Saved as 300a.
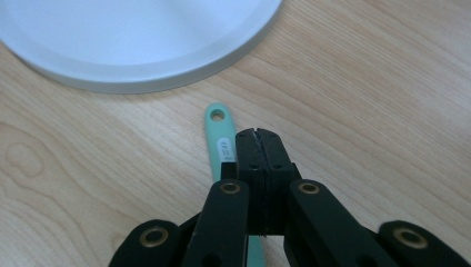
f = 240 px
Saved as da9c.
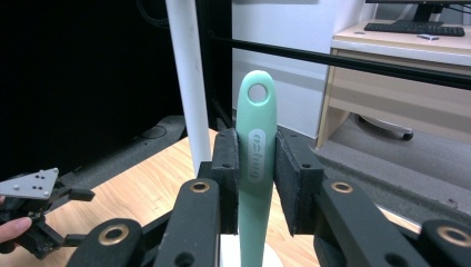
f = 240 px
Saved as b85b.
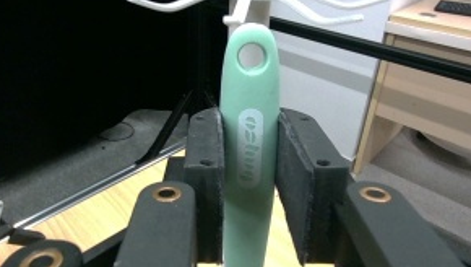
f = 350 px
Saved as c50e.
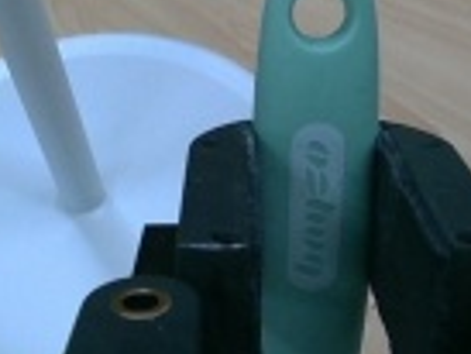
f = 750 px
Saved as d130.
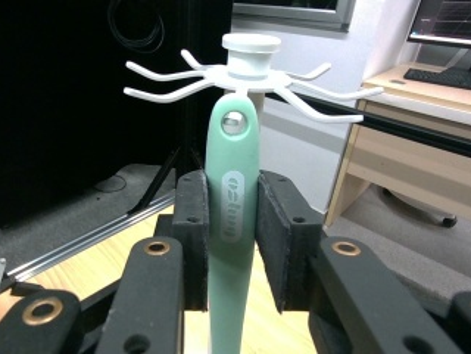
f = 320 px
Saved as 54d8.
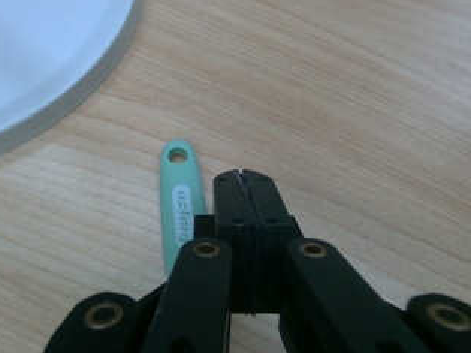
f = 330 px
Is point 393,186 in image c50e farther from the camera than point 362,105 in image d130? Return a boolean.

False

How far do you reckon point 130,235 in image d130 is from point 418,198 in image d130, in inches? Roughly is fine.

Roughly 49 inches.

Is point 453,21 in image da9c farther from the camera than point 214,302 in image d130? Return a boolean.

True

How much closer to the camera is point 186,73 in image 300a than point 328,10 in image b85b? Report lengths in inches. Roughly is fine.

52 inches.

